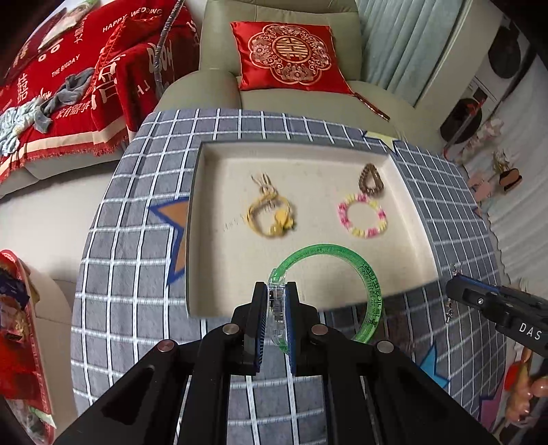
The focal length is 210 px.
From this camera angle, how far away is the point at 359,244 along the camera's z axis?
243mm

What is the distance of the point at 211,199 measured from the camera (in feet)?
0.789

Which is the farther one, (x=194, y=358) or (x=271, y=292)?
(x=271, y=292)

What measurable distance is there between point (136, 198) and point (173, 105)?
0.324m

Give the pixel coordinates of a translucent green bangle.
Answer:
[346,270]

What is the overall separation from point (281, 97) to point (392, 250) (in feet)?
1.864

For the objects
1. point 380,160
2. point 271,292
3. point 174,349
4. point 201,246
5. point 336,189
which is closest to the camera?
point 174,349

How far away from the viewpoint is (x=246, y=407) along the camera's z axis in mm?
150

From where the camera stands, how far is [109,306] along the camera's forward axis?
0.169 m

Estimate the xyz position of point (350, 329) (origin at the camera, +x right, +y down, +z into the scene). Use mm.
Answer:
(78, 102, 199)

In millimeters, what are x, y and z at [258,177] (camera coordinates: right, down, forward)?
(-23, -73, 265)

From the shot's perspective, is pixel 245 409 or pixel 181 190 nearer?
pixel 245 409

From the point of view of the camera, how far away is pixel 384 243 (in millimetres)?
250

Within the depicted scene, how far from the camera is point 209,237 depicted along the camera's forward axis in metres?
0.219

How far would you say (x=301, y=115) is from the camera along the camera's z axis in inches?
20.56

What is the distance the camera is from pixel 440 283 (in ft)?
0.787

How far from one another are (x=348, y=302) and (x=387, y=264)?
0.245 ft

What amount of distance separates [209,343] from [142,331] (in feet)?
0.523
